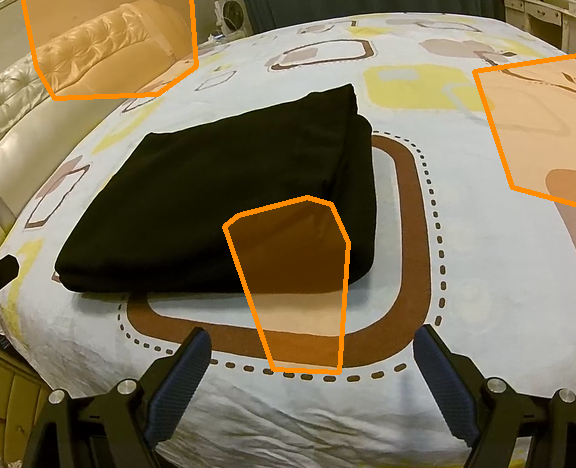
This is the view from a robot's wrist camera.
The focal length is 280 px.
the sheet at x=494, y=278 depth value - 5.4 inches
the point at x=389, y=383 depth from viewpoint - 4.7 inches
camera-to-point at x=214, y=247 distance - 6.5 inches
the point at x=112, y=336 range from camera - 7.5 inches
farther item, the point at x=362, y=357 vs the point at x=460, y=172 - the point at x=460, y=172
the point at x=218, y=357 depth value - 6.2 inches
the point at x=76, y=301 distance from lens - 9.2 inches
